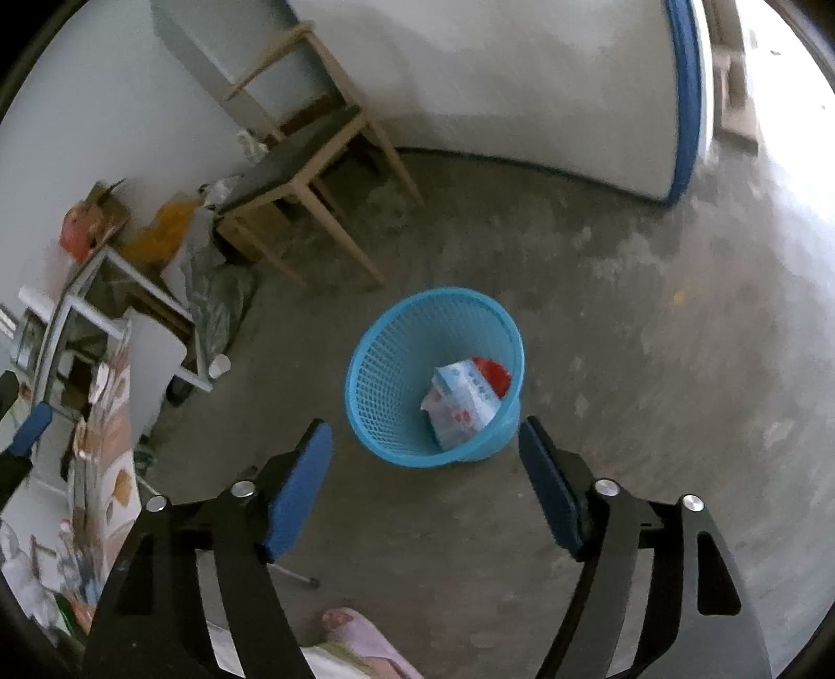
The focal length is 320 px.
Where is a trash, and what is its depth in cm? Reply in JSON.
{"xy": [466, 399], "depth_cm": 45.9}
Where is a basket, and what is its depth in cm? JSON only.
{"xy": [386, 365], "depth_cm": 50.6}
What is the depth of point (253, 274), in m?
1.218
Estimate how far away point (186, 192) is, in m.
1.453
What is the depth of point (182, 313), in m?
1.257
